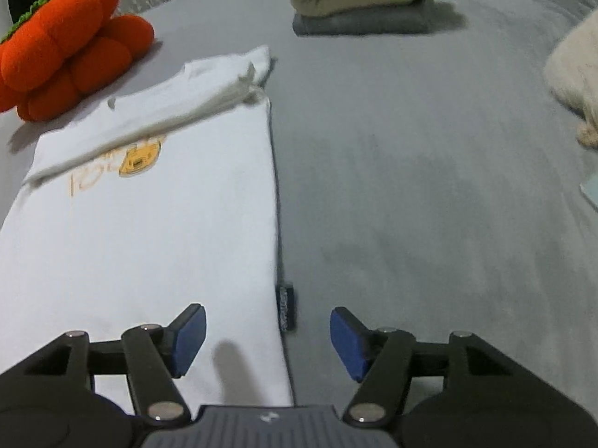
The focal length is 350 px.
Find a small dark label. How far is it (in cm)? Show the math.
Position in the image: (286, 306)
Opposite edges: (285, 283), (289, 332)
Size in the image = √((289 - 285)² + (332 - 283)²) = 49 px
True size ≈ 2.7 cm
Distance from the camera = focal length · true size / size in the image = 350 · 2.7 / 49 = 19.3 cm
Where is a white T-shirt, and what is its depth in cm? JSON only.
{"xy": [144, 218], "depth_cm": 25.8}
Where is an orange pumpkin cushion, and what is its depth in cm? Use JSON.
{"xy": [65, 47], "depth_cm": 47.8}
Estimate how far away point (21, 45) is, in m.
0.423
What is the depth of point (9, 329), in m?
0.226
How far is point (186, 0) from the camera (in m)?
1.092
